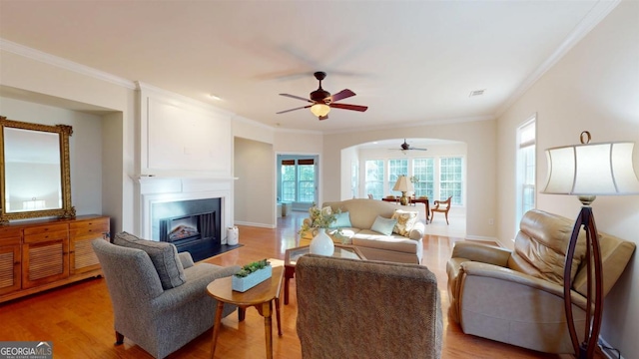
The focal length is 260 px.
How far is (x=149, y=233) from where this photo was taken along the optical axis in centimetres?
379

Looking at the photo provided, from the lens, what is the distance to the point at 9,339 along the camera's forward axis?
2.14 metres

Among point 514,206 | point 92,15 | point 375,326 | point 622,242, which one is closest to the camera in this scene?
point 375,326

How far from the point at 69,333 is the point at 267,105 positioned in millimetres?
3820

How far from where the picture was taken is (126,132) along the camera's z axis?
3607mm

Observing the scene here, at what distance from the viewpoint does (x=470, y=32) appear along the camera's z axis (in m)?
2.32

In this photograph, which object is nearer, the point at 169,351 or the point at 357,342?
the point at 357,342

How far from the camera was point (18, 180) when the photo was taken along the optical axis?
3.03 m

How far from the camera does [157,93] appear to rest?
3.88 metres

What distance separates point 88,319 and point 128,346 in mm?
760

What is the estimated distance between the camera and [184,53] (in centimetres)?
277

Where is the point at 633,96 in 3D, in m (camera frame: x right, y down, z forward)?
(2.13, -0.56, 1.73)

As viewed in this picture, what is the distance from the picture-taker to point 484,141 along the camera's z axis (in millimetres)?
5410

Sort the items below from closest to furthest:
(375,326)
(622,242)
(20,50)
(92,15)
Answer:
(375,326), (622,242), (92,15), (20,50)

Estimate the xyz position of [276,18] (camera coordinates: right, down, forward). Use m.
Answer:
(-0.36, -1.34, 2.13)

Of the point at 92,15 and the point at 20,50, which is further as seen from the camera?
the point at 20,50

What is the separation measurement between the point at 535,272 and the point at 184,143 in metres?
4.85

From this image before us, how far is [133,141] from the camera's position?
3703 millimetres

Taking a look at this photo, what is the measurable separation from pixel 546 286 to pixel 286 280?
2255 millimetres

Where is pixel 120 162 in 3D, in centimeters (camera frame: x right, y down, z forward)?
(-280, -25, 359)

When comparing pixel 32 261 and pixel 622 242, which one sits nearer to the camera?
pixel 622 242

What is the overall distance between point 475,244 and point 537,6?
224 centimetres

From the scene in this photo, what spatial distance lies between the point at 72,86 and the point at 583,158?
4924 millimetres
